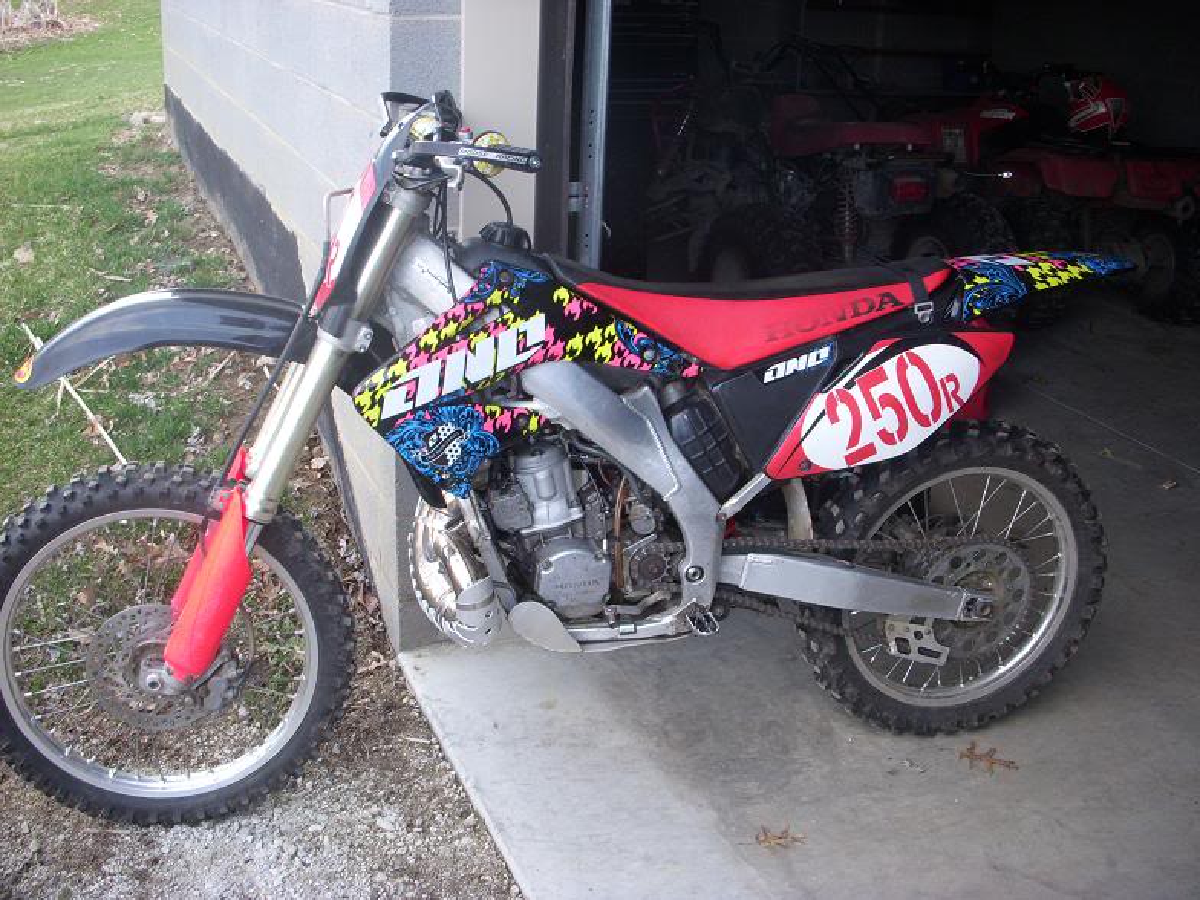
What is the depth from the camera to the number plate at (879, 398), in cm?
233.4
